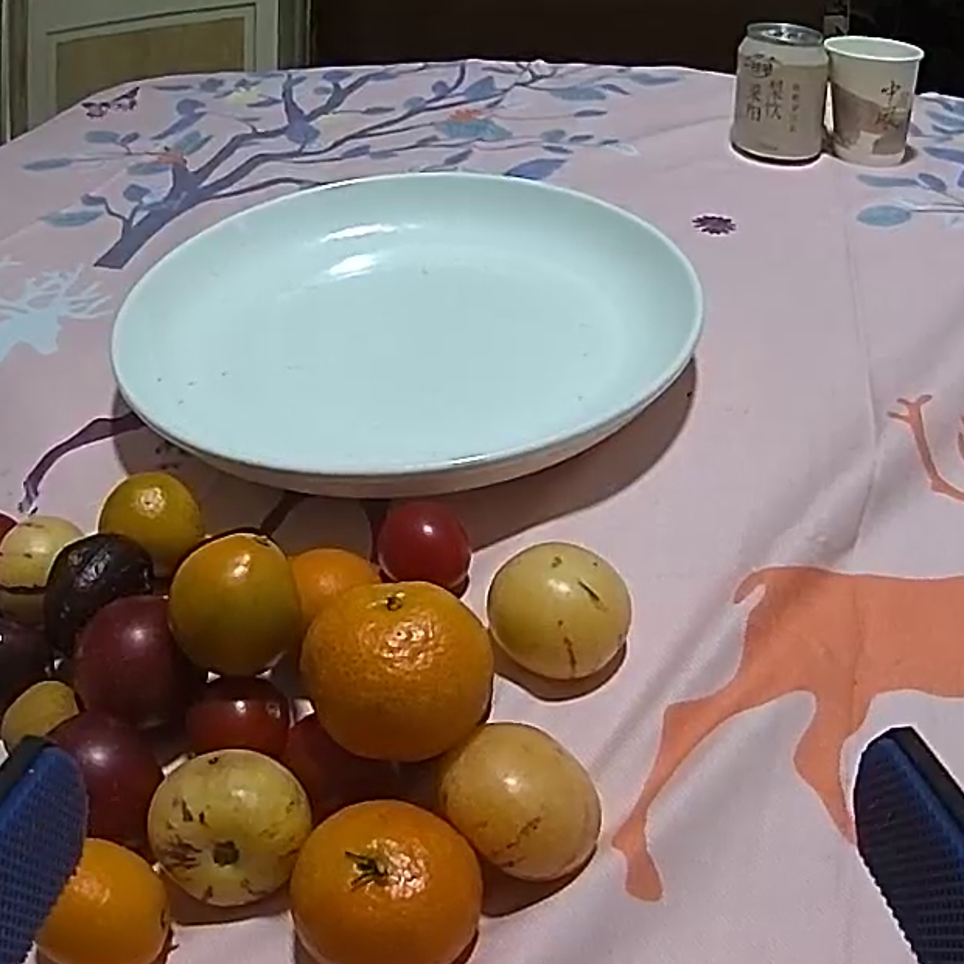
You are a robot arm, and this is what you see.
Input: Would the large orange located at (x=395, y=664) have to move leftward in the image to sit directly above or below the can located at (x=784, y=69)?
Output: no
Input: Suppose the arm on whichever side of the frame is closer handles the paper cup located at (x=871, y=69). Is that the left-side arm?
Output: no
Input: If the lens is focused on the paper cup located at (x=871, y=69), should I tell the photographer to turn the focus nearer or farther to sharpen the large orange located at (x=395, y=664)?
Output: nearer
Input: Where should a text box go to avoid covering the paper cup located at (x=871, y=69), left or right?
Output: left
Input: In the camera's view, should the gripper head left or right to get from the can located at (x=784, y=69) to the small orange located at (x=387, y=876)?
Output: left
